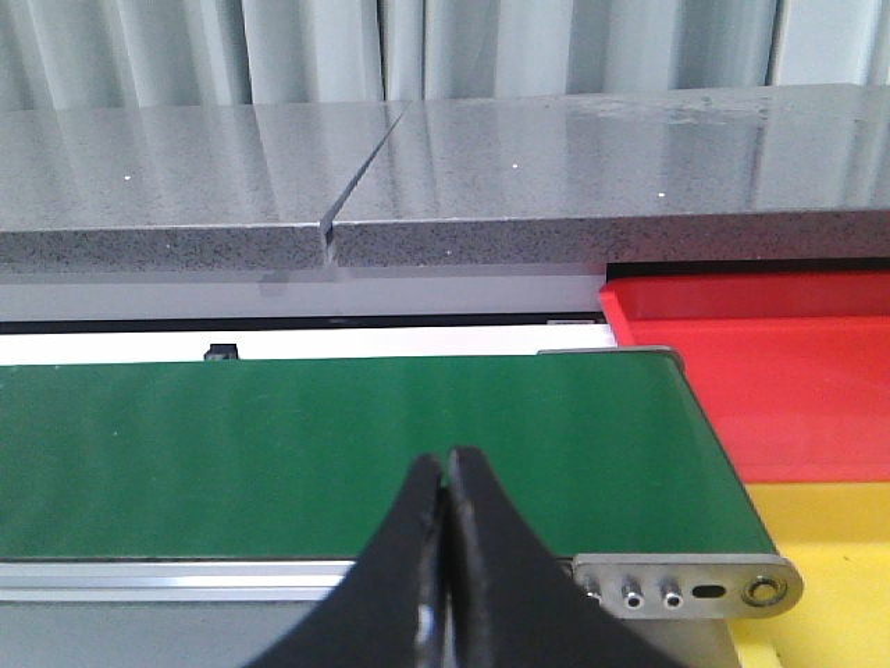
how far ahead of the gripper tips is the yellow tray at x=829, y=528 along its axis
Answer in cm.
18.3 centimetres.

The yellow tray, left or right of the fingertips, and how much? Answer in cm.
Right 18.5 centimetres.

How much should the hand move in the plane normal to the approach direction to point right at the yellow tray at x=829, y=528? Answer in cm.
Right 18.5 centimetres and down 14.3 centimetres.

